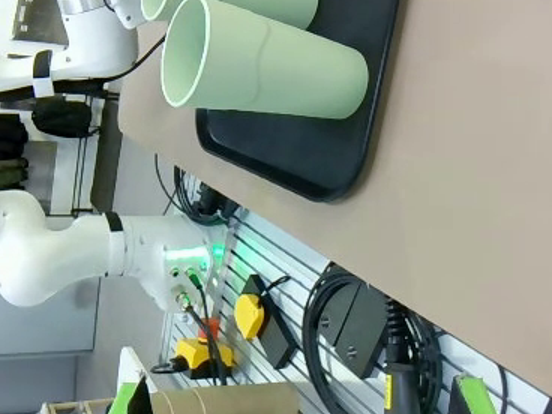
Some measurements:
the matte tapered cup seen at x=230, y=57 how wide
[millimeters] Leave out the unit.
73

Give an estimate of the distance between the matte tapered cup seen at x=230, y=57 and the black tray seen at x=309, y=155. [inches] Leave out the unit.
6.9

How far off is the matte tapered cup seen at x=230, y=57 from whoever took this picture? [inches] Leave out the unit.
14.4

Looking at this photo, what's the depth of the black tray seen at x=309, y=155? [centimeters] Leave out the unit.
52.4

